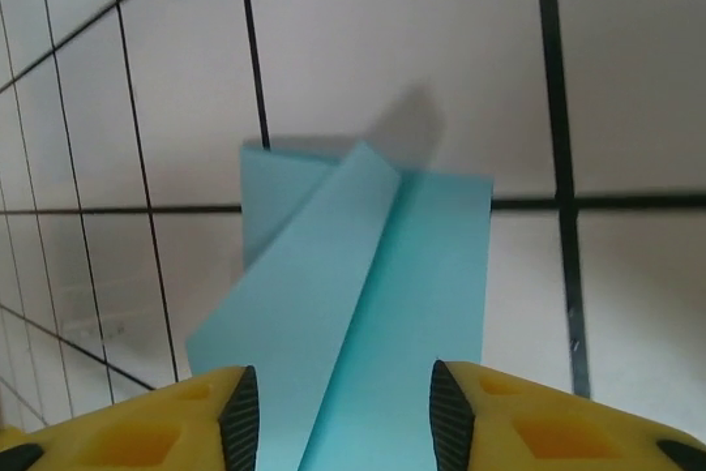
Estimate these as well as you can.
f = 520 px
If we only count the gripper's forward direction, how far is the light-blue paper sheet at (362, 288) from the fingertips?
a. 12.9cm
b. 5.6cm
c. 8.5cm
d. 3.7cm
b.
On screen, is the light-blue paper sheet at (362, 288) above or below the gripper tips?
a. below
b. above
b.
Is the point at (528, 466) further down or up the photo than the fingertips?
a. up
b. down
b.
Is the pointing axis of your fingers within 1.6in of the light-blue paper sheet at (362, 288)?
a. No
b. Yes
b.
